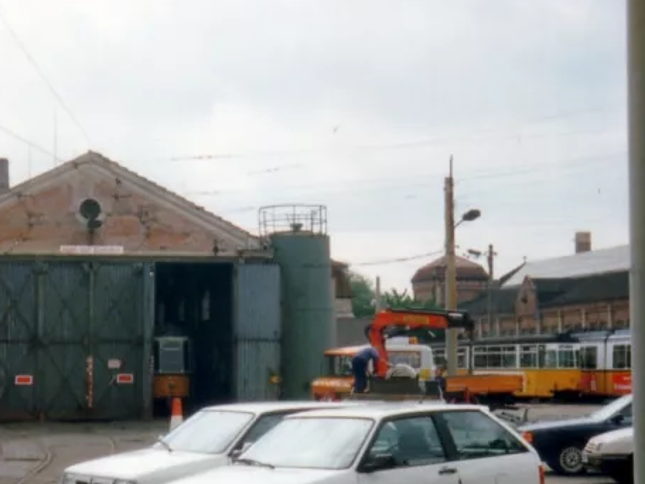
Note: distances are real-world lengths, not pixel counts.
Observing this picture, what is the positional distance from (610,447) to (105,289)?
84.2 feet

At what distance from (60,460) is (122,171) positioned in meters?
18.9

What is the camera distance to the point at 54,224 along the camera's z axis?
146 feet

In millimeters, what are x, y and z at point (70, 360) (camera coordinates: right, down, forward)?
(-8269, 3866, 43318)

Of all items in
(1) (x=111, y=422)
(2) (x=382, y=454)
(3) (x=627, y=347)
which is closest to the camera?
(2) (x=382, y=454)

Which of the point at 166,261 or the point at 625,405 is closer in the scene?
the point at 625,405

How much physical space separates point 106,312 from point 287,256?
6698mm

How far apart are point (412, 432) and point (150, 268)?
107ft

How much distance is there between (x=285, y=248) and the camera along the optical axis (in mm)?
46379

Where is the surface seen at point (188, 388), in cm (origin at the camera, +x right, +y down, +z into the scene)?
(-453, 497, 4513)

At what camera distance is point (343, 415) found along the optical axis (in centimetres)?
1250

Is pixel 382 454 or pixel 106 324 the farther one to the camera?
pixel 106 324

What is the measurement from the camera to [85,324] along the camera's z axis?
4357 cm

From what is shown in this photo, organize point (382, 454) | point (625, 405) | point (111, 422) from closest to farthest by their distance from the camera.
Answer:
point (382, 454) < point (625, 405) < point (111, 422)

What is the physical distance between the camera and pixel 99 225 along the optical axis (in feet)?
148

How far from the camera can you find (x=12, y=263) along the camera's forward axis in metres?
43.3

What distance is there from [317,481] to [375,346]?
21.6m

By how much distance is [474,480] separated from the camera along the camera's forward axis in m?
12.4

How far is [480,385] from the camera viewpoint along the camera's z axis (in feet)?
145

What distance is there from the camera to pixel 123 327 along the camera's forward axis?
43982 mm

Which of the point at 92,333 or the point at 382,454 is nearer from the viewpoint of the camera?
the point at 382,454

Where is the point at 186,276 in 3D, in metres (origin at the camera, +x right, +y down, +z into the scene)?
(-5.08, 1.28, 49.61)

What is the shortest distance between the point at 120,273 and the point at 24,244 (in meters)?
3.44
